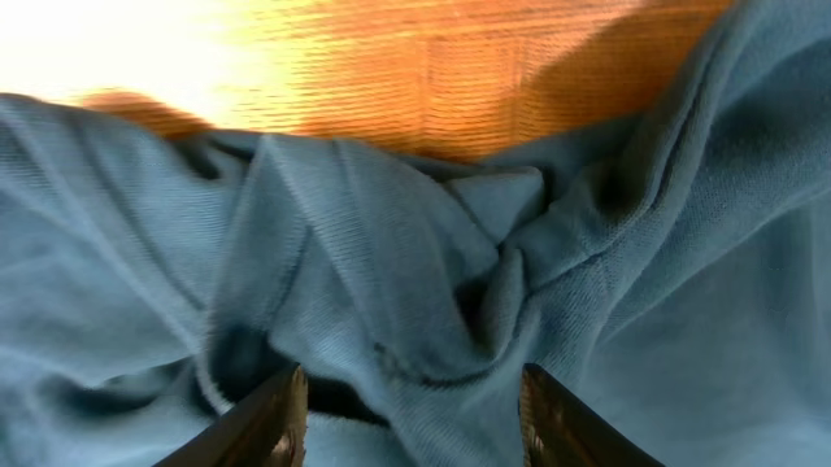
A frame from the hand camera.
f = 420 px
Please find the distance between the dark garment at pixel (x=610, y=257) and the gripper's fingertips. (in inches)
approx 3.5 in
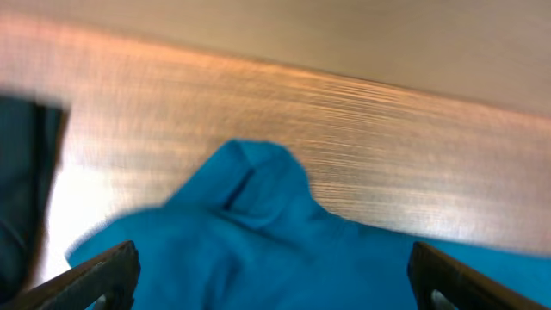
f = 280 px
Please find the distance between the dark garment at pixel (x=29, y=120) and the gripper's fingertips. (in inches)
approx 6.9 in
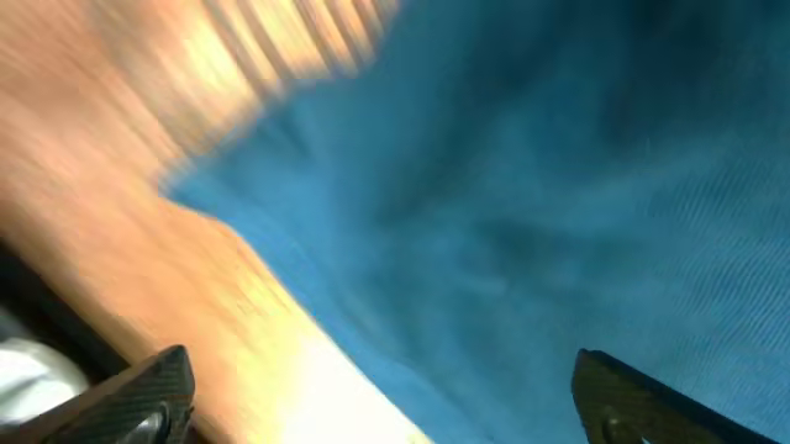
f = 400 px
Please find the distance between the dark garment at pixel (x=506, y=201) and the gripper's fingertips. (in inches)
approx 2.3 in
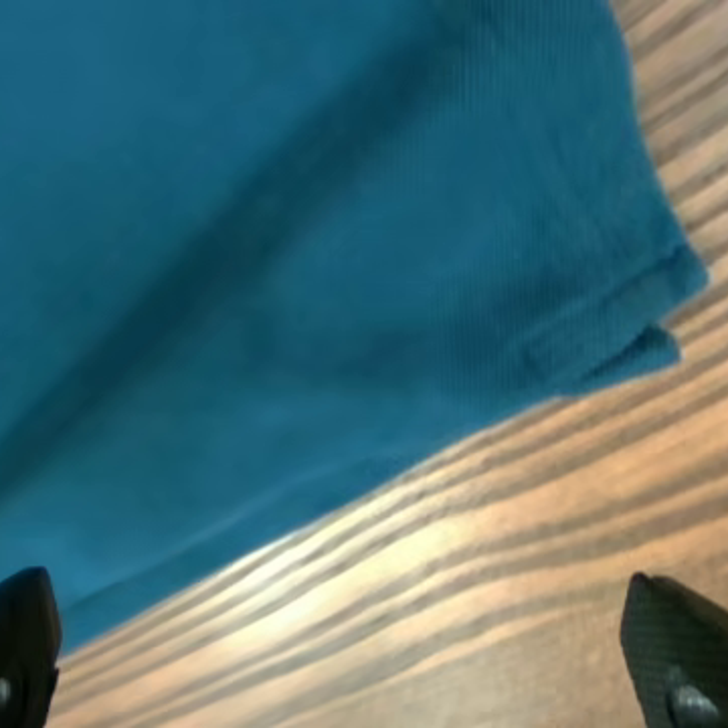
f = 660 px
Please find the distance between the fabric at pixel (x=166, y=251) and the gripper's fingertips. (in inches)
approx 3.6 in
